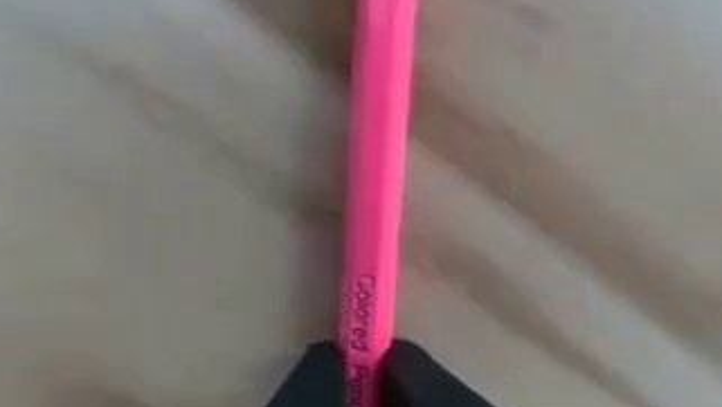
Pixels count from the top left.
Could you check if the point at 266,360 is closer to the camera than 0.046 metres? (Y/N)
N
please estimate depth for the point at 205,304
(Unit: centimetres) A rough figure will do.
Approximately 11 centimetres.
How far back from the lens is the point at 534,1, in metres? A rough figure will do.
About 0.10 metres from the camera.
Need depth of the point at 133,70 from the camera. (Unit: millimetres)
Roughly 100 millimetres.
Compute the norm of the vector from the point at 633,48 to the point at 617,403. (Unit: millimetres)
Estimated: 53 millimetres.
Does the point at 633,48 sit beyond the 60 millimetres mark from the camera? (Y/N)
Y
